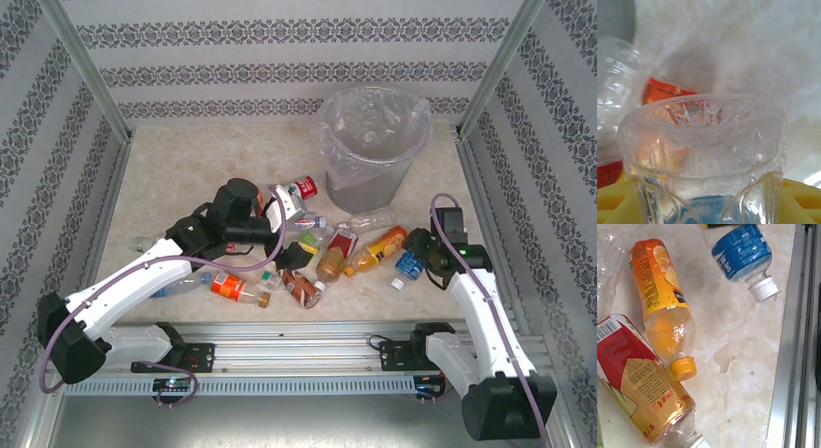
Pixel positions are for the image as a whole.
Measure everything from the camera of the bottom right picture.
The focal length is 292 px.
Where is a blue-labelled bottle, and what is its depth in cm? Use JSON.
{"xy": [741, 255], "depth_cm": 32.6}
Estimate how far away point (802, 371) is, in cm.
40.9
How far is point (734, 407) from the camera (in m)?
0.36
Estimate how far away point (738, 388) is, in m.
0.38
